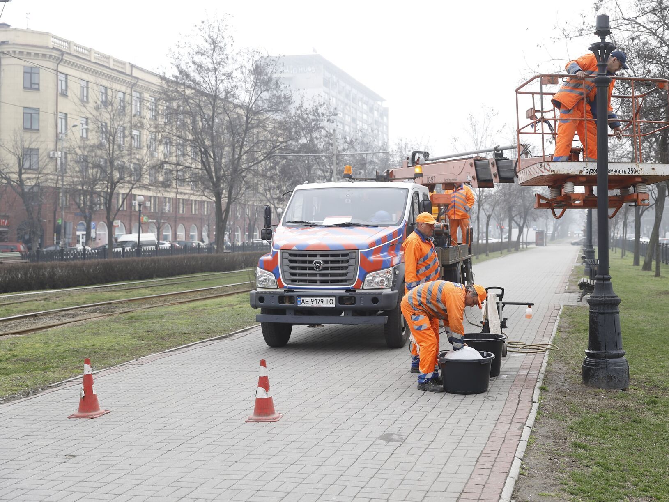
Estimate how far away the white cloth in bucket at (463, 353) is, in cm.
769.1
